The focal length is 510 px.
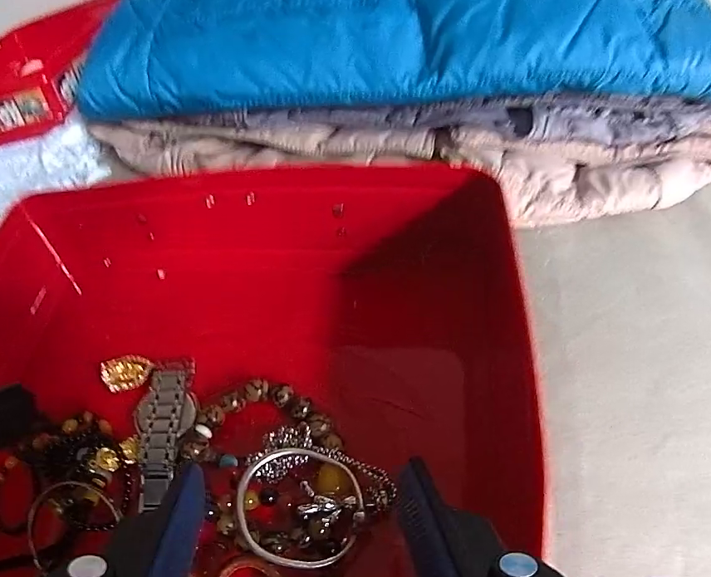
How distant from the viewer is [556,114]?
275 mm

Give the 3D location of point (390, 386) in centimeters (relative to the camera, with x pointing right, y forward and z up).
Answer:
(1.6, 22.1, -4.3)

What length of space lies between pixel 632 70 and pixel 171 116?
11.75 inches

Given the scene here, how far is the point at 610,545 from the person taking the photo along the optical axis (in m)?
0.165

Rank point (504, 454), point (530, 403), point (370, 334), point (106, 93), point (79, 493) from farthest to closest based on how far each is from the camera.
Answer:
point (106, 93)
point (370, 334)
point (79, 493)
point (504, 454)
point (530, 403)

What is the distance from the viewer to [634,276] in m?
0.252

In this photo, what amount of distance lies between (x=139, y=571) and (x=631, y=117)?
34.6cm

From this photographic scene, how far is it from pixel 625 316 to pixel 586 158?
0.103 meters

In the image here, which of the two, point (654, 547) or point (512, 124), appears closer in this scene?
point (654, 547)

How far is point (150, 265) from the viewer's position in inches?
10.82

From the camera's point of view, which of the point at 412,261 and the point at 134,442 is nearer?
the point at 134,442

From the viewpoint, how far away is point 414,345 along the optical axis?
0.234 meters

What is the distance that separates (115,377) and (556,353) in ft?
0.693

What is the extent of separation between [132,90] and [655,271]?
13.58 inches

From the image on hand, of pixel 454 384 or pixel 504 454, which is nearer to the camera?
pixel 504 454

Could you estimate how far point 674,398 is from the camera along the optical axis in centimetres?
20.3

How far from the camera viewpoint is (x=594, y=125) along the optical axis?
280mm

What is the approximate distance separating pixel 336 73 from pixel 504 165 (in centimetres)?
11.0

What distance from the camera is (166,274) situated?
0.277 meters

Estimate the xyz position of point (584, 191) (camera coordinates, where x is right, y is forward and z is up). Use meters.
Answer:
(0.132, 0.270, 0.058)

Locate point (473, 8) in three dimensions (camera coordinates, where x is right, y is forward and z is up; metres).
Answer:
(0.072, 0.262, 0.164)

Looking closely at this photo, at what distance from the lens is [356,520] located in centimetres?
17.0

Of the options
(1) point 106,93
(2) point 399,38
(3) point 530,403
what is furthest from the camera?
(1) point 106,93
